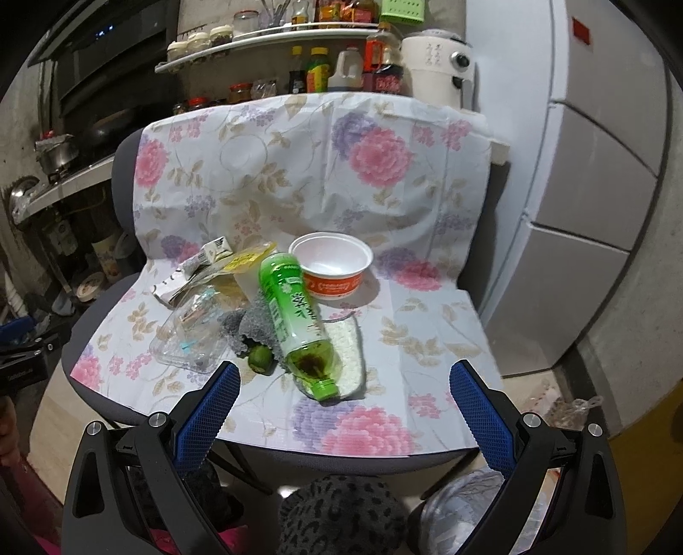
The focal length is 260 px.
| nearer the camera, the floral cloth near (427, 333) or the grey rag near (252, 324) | the grey rag |
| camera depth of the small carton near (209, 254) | 44.2 cm |
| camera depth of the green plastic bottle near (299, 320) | 32.3 cm |
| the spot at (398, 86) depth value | 50.9 cm |
